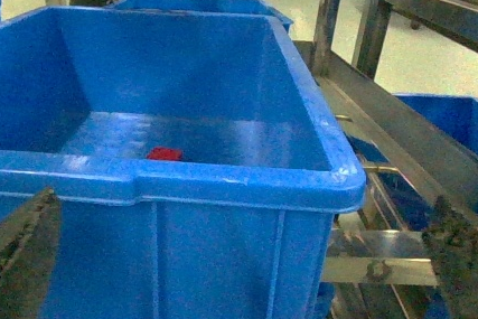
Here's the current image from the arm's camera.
Question: Depth estimate for the big blue tub near (189, 260), please.
A. 63 millimetres
B. 101 millimetres
C. 160 millimetres
D. 255 millimetres
Answer: D.

Question: Tell me the sideways offset of the big blue tub near (189, 260) relative to the end effector. No need to be exact.
Answer: left: 19 millimetres

